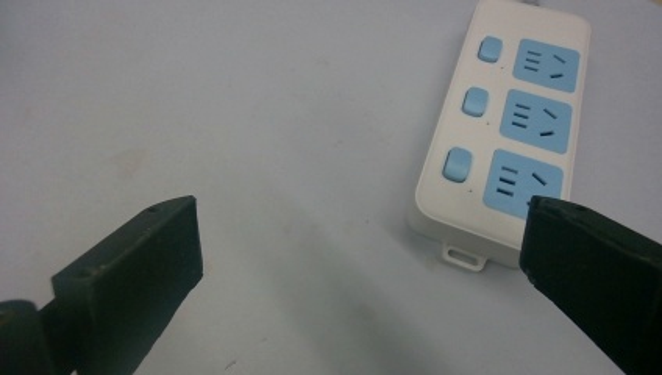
1. Pushing it toward the image centre, which direction does the white power strip go: right or left?
A. right B. left
B.
2. If you stood in front of the camera looking at it, would the blue rocker switch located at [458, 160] be on your left?
A. yes B. no
A.
